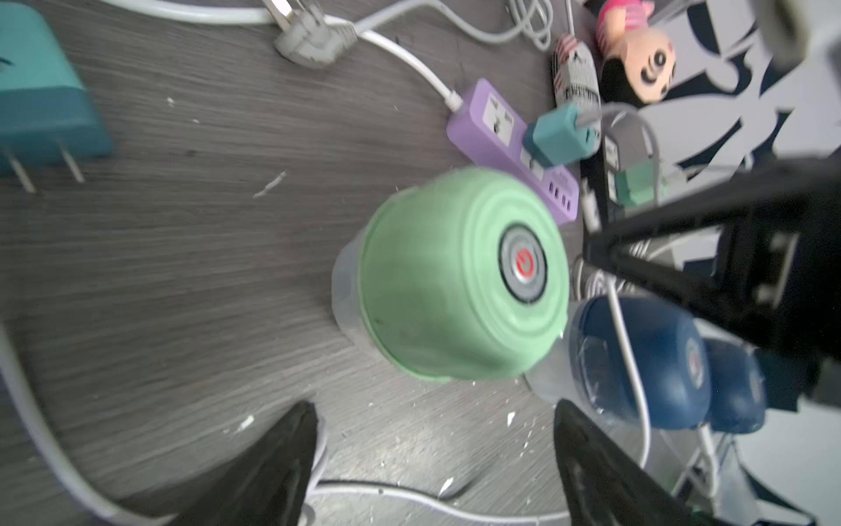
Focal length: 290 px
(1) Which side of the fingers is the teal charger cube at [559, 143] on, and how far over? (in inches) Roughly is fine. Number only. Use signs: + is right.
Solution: 4
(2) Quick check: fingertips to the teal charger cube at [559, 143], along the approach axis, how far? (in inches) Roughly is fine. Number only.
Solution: 8
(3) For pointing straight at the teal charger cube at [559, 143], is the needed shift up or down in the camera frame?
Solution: up
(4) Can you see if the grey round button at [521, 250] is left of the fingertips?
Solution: no
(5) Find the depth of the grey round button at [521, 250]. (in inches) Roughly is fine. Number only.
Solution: 4
